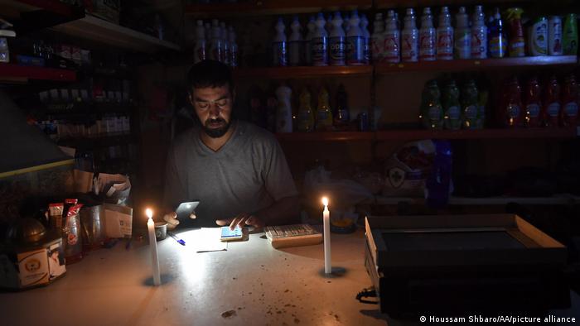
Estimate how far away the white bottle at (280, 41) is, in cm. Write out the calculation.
Edges: (279, 18), (280, 66)
Physical span: about 30.1 cm
Span in the image = sqrt((280 - 279)^2 + (66 - 18)^2) = 48 px
Focal length: about 410 px
Depth = focal length * physical span / span in the image = 410 * 30.1 / 48 = 257.1 cm
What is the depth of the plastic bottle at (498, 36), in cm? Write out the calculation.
Edges: (497, 8), (498, 57)
Physical span: about 29.1 cm
Span in the image = sqrt((498 - 497)^2 + (57 - 8)^2) = 49 px
Depth = focal length * physical span / span in the image = 410 * 29.1 / 49 = 243.5 cm
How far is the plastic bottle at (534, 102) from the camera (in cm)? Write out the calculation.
Edges: (535, 77), (532, 127)
Physical span: about 30.2 cm
Span in the image = sqrt((535 - 532)^2 + (127 - 77)^2) = 50 px
Depth = focal length * physical span / span in the image = 410 * 30.2 / 50 = 247.6 cm
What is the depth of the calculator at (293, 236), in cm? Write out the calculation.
Edges: (266, 238), (321, 232)
Physical span: about 19.3 cm
Span in the image = sqrt((321 - 266)^2 + (238 - 232)^2) = 55 px
Depth = focal length * physical span / span in the image = 410 * 19.3 / 55 = 143.9 cm
